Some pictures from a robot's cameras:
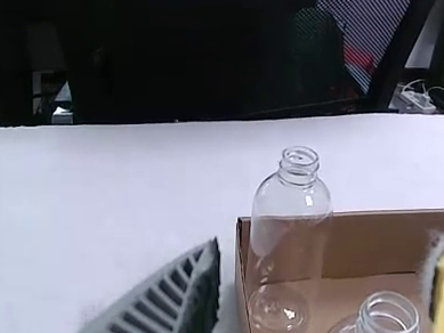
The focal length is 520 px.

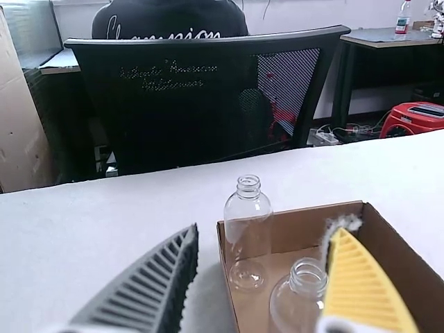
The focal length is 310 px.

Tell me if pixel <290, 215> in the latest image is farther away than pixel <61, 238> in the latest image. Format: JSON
{"result": false}
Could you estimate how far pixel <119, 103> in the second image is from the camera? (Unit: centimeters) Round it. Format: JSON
{"result_cm": 62}
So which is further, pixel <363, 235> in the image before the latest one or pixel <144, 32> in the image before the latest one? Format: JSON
{"result": "pixel <144, 32> in the image before the latest one"}
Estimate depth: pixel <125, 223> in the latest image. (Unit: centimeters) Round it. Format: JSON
{"result_cm": 46}
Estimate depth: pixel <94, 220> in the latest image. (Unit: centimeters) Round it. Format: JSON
{"result_cm": 46}
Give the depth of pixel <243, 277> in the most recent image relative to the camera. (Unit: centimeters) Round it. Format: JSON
{"result_cm": 33}
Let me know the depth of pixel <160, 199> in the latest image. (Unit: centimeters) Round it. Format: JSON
{"result_cm": 50}
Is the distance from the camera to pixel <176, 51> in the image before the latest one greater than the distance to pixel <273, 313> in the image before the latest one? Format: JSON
{"result": true}
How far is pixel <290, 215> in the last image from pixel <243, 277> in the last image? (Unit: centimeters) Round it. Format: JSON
{"result_cm": 9}
